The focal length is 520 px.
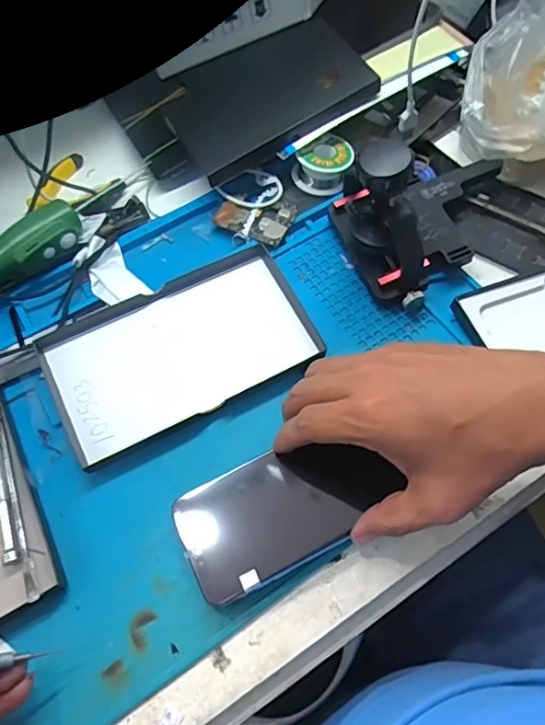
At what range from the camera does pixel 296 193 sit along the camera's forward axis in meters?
0.483

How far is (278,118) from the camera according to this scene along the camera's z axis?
0.456m

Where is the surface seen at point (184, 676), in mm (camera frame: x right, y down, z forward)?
(-52, 187, 315)

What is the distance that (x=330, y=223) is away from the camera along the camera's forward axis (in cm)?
46.1

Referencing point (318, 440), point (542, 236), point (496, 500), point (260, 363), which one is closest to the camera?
point (318, 440)

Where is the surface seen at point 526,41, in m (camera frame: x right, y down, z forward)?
(0.201, -0.254, 0.400)

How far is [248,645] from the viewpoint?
32.1 cm

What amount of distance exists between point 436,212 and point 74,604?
40.2cm

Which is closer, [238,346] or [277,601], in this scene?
[277,601]

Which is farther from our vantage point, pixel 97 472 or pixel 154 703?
pixel 97 472

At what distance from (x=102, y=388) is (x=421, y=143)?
392 mm

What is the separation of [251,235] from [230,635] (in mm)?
309

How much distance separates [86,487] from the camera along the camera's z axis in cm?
36.7

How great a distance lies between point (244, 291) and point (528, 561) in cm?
35.0

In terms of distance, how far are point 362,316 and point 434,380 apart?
16.0 cm

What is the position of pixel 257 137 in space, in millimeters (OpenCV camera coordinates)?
(-14, -201, 454)

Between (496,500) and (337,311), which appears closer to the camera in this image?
(496,500)

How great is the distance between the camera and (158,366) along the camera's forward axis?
404mm

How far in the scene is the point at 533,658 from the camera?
1.429 feet

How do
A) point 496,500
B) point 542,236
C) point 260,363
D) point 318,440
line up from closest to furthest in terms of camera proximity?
point 318,440 < point 496,500 < point 260,363 < point 542,236

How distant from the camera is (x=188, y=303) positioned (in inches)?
16.58

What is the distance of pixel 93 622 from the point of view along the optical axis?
0.327 meters

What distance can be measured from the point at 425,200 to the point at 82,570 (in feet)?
1.291
